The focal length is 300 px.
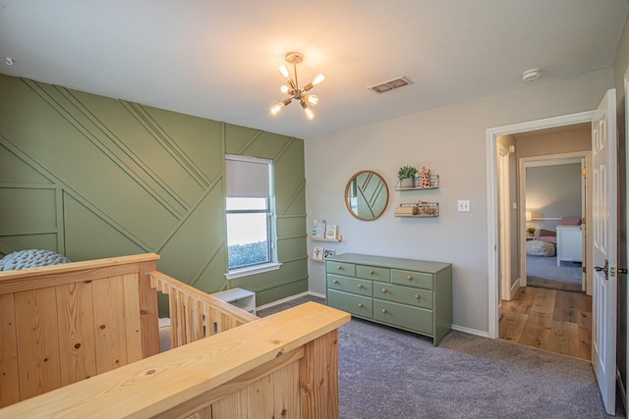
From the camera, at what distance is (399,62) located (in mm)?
2221

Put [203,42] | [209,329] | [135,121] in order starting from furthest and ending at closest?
[135,121] → [203,42] → [209,329]

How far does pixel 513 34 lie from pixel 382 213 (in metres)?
2.26

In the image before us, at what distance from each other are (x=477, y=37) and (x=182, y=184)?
2948mm

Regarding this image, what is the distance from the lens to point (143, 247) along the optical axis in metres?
2.99

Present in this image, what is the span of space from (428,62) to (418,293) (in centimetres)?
207

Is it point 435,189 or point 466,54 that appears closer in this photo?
point 466,54

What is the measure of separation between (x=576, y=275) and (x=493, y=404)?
478 cm

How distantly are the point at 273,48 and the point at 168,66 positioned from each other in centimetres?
83

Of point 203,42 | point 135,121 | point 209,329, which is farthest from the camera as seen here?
point 135,121

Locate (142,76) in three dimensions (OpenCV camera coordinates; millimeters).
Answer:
(-1345, -1048, 2348)

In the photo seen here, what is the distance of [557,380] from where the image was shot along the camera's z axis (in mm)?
2277

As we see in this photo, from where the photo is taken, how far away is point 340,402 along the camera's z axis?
211 cm

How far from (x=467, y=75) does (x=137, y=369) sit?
2841 mm

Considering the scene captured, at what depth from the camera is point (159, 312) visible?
3023 mm

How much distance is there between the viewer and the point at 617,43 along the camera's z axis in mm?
2012

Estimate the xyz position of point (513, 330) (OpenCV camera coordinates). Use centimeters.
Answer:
(212, 129, 318)

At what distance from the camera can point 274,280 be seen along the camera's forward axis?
13.8ft

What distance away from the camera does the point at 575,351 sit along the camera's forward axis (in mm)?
2691

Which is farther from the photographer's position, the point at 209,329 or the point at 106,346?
the point at 106,346

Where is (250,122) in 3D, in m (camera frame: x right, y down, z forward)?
(-0.79, -1.07, 3.66)

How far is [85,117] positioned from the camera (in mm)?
2643
